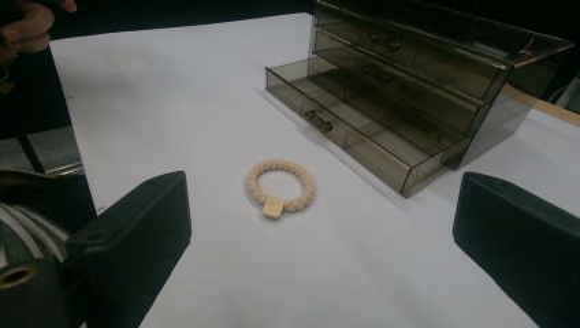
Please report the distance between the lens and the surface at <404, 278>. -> 19.2 cm
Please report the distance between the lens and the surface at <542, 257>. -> 6.6 cm
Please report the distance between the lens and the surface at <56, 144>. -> 132.3 cm
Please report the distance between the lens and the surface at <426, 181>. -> 25.9 cm
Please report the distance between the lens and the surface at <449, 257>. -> 20.7 cm
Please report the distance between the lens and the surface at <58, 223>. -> 32.2 cm
